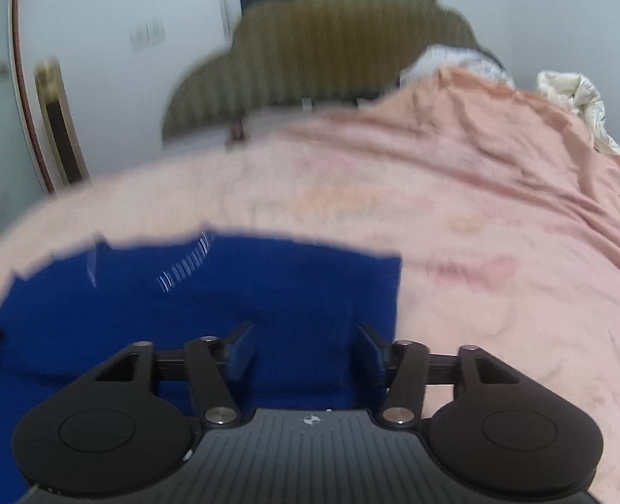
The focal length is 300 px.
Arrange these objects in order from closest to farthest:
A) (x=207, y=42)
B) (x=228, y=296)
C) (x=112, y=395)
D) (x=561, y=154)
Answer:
(x=112, y=395), (x=228, y=296), (x=561, y=154), (x=207, y=42)

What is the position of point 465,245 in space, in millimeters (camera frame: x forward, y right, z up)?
(236, 134, 6)

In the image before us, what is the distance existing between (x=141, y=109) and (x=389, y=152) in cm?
130.6

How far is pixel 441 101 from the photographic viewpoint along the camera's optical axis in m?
0.532

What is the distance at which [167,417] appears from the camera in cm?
5.2

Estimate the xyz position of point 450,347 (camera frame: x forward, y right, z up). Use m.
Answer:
(0.166, 0.087, -0.058)

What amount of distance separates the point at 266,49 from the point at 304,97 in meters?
0.308

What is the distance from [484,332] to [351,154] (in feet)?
1.196

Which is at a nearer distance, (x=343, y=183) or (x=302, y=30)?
(x=343, y=183)

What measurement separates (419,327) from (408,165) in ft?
0.920

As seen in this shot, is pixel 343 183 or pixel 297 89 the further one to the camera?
pixel 297 89

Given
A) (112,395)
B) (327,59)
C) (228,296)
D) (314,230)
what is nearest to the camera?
(112,395)

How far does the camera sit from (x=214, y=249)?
0.283m

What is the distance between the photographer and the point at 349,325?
0.177m

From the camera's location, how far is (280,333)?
18.1 cm

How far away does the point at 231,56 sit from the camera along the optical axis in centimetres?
113.5

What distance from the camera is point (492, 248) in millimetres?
227

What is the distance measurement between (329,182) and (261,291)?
0.707 feet

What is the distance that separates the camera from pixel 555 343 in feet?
0.473

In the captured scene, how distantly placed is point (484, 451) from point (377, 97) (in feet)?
4.020

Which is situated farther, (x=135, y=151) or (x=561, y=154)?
(x=135, y=151)

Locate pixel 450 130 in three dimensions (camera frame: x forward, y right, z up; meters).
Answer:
(0.476, 0.256, 0.222)

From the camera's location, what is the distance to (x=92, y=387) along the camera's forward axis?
55 millimetres
